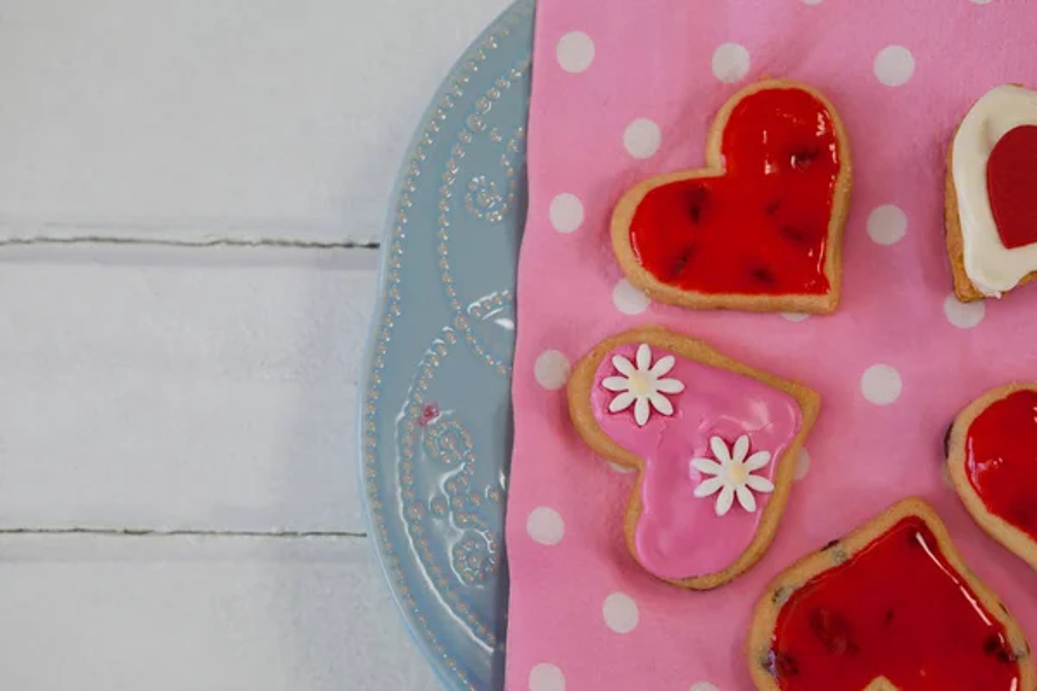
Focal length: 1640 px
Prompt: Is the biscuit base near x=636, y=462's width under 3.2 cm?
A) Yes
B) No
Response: B

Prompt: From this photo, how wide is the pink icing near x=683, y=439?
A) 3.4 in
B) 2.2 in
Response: B

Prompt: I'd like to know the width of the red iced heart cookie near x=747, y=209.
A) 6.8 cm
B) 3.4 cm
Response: A

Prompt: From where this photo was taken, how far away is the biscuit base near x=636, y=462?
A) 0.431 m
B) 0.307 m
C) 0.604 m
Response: A

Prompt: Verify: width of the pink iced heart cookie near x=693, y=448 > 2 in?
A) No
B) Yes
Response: B

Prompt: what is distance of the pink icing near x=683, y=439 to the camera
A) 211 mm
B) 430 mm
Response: B

